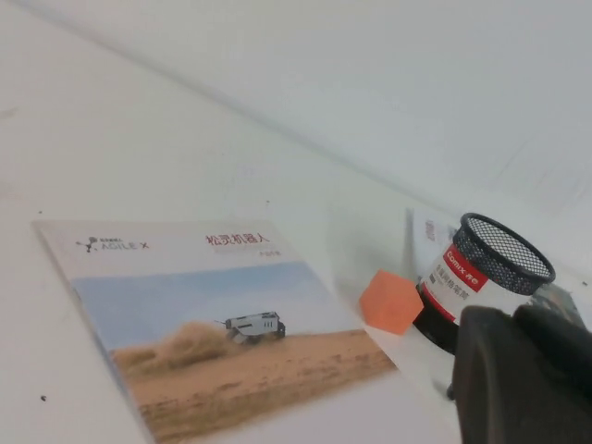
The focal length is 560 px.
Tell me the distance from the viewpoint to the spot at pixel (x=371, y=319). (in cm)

48.6cm

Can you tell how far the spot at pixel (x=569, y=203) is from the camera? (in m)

0.835m

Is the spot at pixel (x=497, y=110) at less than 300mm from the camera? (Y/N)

N

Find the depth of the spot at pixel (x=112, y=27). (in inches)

29.5in

